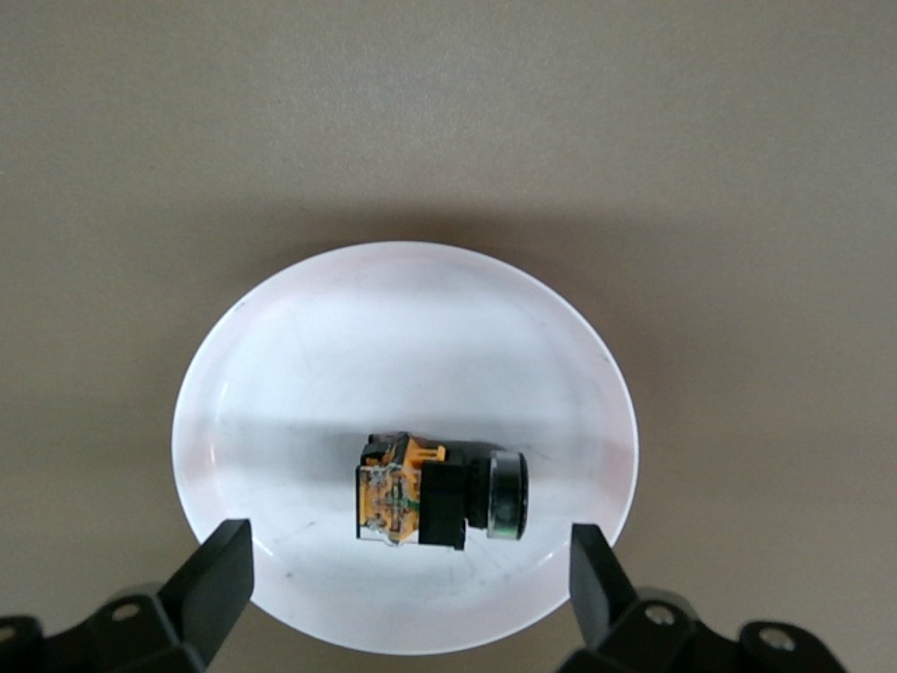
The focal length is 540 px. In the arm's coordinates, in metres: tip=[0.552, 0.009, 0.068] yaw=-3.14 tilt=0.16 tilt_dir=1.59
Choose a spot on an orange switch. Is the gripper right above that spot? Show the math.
Orange switch: at (421, 490)
Spot straight below the gripper: (422, 456)
Gap right in the picture: about -0.001 m
Gap up in the picture: about -0.009 m
Picture right, in the arm's axes = (cos(yaw), sin(yaw)) = (cos(-3.14), sin(-3.14)) = (-1.000, -0.002)
Picture up, in the arm's axes = (-sin(yaw), cos(yaw)) = (0.002, -1.000)
Move = gap right * picture right + gap up * picture up = -0.001 * (-1.000, -0.002) + (-0.009) * (0.002, -1.000) = (0.001, 0.009) m
New position = tip + move = (0.552, 0.009) + (0.001, 0.009) = (0.553, 0.018) m
Length of the move = sqrt(0.001^2 + 0.009^2) = 0.009 m
Lined up (within 0.02 m)? 0.009 < 0.02, so yes
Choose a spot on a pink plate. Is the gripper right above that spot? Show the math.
Pink plate: at (407, 352)
Spot straight below the gripper: (422, 456)
Gap right in the picture: about -0.006 m
Gap up in the picture: about 0.037 m
Picture right, in the arm's axes = (cos(yaw), sin(yaw)) = (cos(-3.14), sin(-3.14)) = (-1.000, -0.002)
Picture up, in the arm's axes = (-sin(yaw), cos(yaw)) = (0.002, -1.000)
Move = gap right * picture right + gap up * picture up = -0.006 * (-1.000, -0.002) + 0.037 * (0.002, -1.000) = (0.006, -0.037) m
New position = tip + move = (0.552, 0.009) + (0.006, -0.037) = (0.558, -0.028) m
Length of the move = sqrt(0.006^2 + (-0.037)^2) = 0.037 m
Lined up (within 0.02 m)? 0.037 >= 0.02, so no
